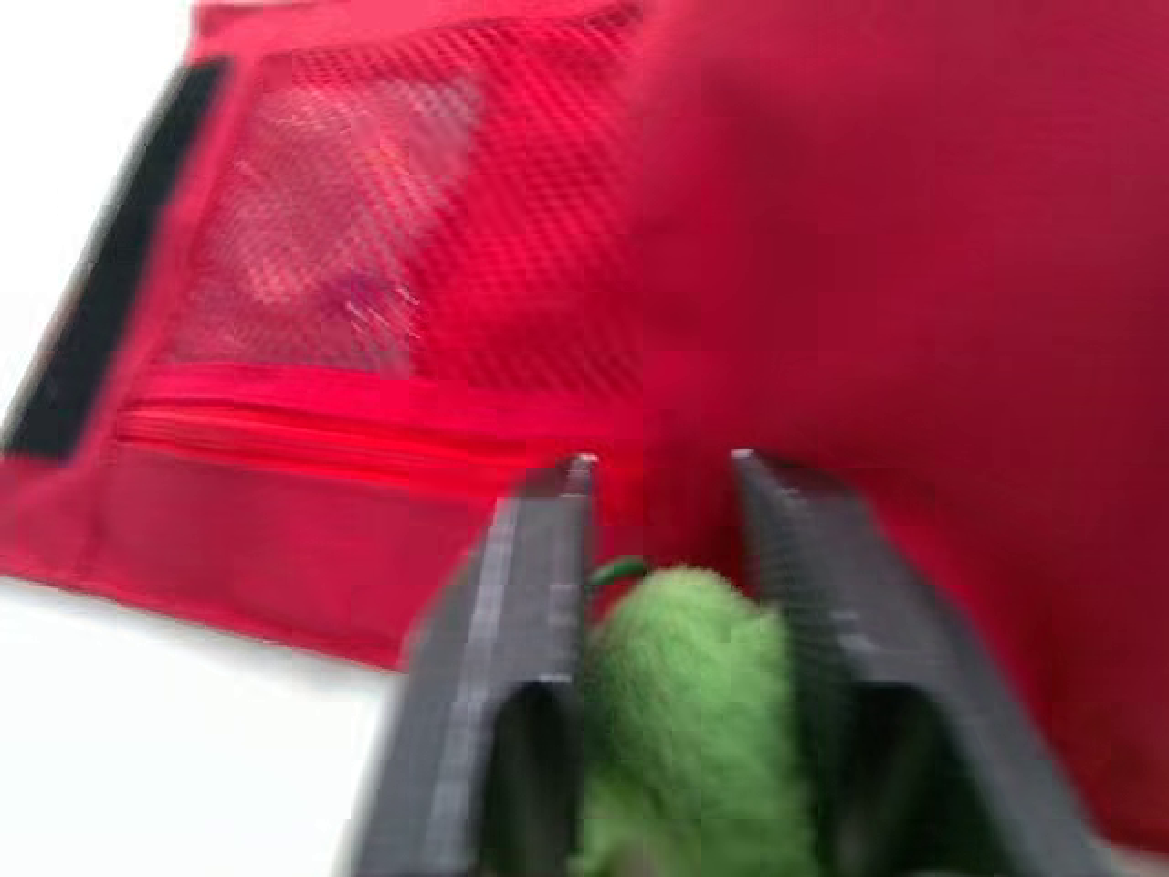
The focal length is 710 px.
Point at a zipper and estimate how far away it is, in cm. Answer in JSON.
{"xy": [225, 433], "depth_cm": 14.4}
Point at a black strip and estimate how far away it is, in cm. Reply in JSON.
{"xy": [59, 402], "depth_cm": 17.3}
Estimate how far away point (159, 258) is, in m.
0.176
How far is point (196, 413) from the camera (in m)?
0.149
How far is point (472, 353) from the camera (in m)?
0.128
